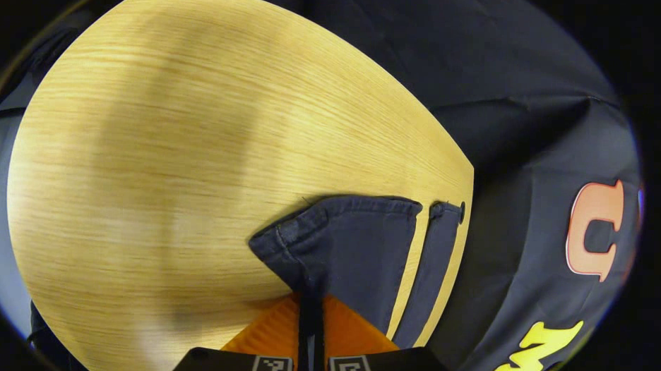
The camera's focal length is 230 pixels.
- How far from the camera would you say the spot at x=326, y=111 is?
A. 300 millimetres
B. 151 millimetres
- B
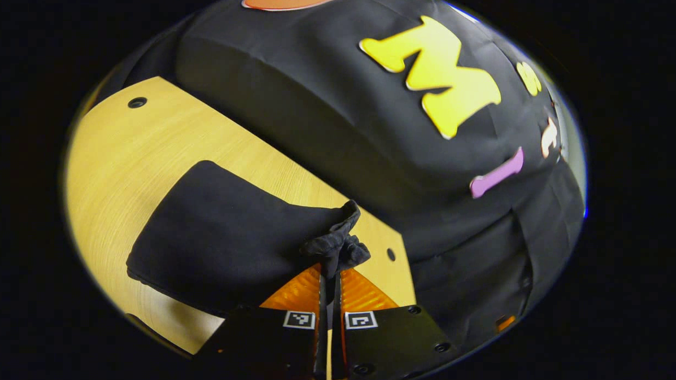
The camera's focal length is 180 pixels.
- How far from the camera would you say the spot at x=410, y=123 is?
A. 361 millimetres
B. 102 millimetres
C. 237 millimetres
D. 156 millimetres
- A
